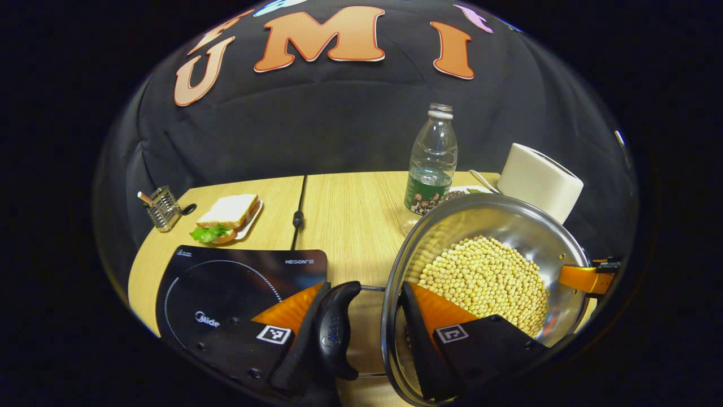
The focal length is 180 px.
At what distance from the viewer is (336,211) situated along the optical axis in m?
0.37

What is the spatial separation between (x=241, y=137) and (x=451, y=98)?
65.4cm

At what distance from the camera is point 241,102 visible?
0.36m

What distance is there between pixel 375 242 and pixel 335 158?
344 mm

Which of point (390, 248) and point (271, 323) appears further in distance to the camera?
point (390, 248)

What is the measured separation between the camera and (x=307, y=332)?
7.2 centimetres

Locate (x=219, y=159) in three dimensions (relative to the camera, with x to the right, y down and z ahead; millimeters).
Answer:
(-494, -173, 470)

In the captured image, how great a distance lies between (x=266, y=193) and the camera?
430 millimetres

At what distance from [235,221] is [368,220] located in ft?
0.83

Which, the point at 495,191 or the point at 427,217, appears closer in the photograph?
the point at 427,217

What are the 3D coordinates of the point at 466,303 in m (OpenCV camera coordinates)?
(0.114, 0.123, 0.142)

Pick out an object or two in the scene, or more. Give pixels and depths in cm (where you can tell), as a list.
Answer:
- worktop (344, 215): 35.7 cm
- cooktop (226, 282): 15.5 cm
- black cable (298, 212)
- sandwich (226, 215): 27.9 cm
- small wire rack (161, 207)
- bottle (432, 161): 22.5 cm

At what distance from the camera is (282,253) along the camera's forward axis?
0.21m

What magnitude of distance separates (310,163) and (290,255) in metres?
0.39

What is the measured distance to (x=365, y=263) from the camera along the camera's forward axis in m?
0.26

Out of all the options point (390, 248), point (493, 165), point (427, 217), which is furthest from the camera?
point (493, 165)

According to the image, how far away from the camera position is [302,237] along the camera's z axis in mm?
303

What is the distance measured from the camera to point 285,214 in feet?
1.17
